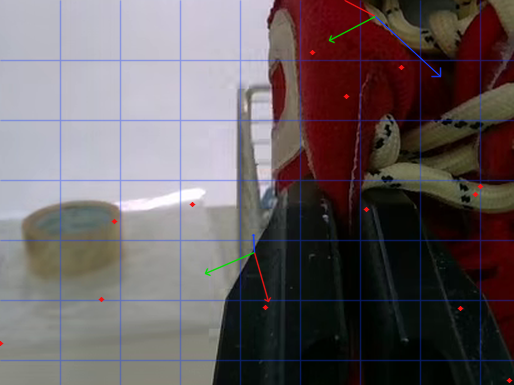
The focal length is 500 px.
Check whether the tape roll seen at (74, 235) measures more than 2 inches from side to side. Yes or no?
Yes.
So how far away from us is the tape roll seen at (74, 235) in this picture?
Approximately 20.1 inches.
